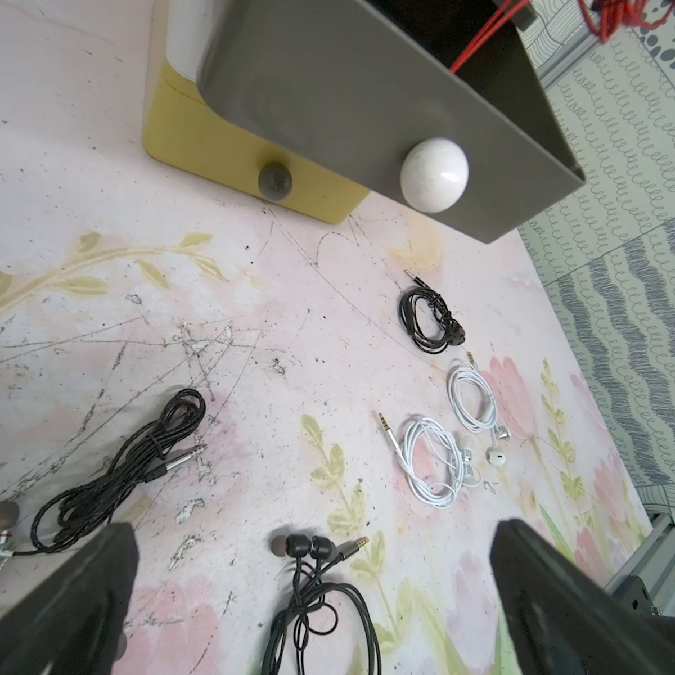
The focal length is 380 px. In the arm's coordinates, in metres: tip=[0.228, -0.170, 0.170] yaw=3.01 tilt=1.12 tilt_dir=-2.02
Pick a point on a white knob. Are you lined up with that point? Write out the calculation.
White knob: at (436, 162)
Going straight down, the gripper lands at: (163, 564)
Gap right in the picture ≈ 0.040 m
Gap up in the picture ≈ 0.131 m
Picture right, in the arm's axes = (cos(yaw), sin(yaw)) = (cos(3.01), sin(3.01)) = (-0.991, 0.131)
Picture up, in the arm's axes = (-sin(yaw), cos(yaw)) = (-0.131, -0.991)
Move = gap right × picture right + gap up × picture up = 0.040 × (-0.991, 0.131) + 0.131 × (-0.131, -0.991) = (-0.057, -0.125) m
Goal = tip + move = (0.228, -0.170) + (-0.057, -0.125) = (0.171, -0.295) m
Length of the move = √((-0.057)² + (-0.125)²) = 0.137 m
Lined up (within 0.02 m)? 0.137 ≥ 0.02, so no
